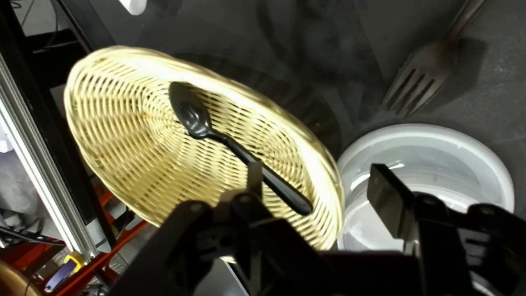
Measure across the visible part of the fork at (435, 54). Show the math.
Real size ≈ 2.0 cm
Endpoints: (422, 46), (453, 66)
Size in the image = √((453 − 422)² + (66 − 46)²) = 37 px
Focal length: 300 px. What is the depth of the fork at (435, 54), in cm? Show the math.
Distance = focal length × real size / size in the image = 300 × 2.0 / 37 = 16.2 cm
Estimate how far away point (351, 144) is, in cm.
22.9
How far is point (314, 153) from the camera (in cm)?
17.9
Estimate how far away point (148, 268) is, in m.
0.084
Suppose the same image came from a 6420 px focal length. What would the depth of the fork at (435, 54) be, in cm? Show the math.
Distance = focal length × real size / size in the image = 6420 × 2.0 / 37 = 347.0 cm
